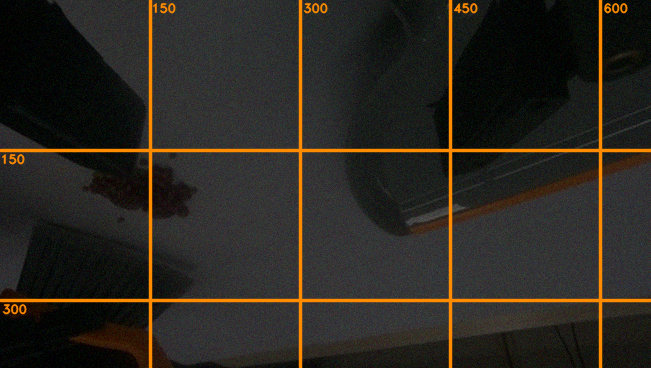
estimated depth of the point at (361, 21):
14.9 centimetres
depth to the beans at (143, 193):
24.1 centimetres
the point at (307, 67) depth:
16.8 centimetres
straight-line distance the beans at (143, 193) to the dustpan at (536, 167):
26.3 centimetres
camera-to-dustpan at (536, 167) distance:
19.6 centimetres
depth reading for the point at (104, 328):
26.5 centimetres
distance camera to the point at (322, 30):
15.3 centimetres
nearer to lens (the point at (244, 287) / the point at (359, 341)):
The point at (244, 287)
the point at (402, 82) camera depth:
16.5 centimetres
